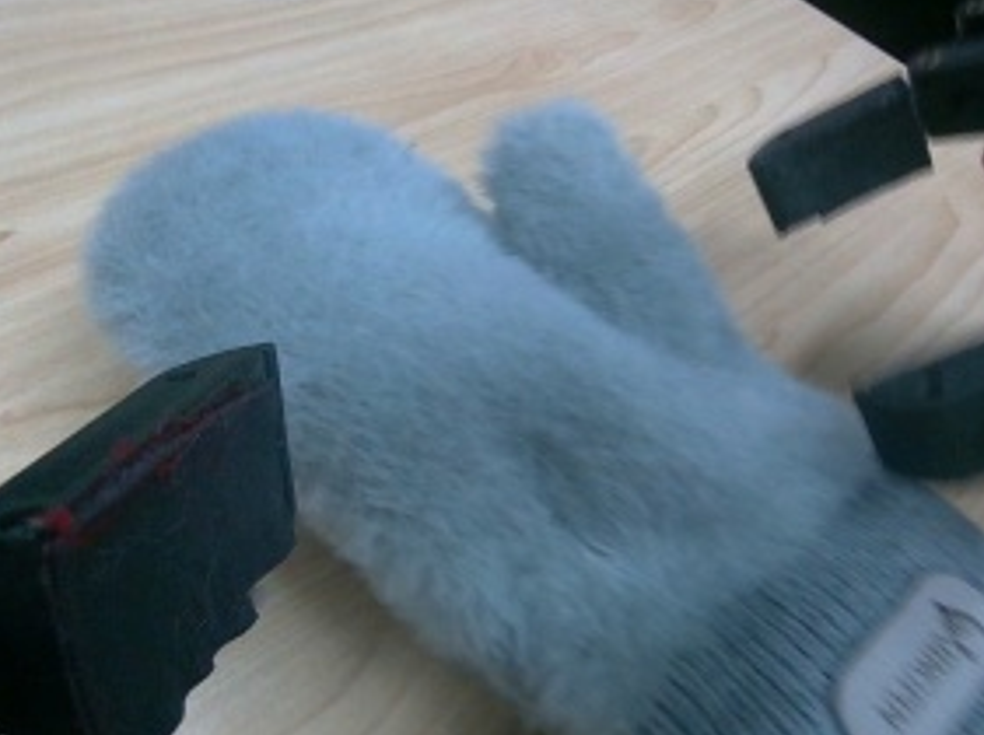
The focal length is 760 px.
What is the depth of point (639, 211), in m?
0.17
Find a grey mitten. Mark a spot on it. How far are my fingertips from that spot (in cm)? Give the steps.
Where the fingertips would meet: at (653, 401), depth ≈ 11.4 cm
Grey mitten: at (611, 505), depth ≈ 13.6 cm
Ahead = object depth - fingertip depth = 13.6 - 11.4 = 2.2 cm
Right of the fingertips ≈ -0.6 cm
Down from the fingertips ≈ 2.0 cm
Distance = √(ahead² + right² + down²) = √(2.2² + (-0.6)² + 2.0²) = 3.0 cm
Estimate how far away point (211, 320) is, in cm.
14.3
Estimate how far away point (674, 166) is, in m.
0.30
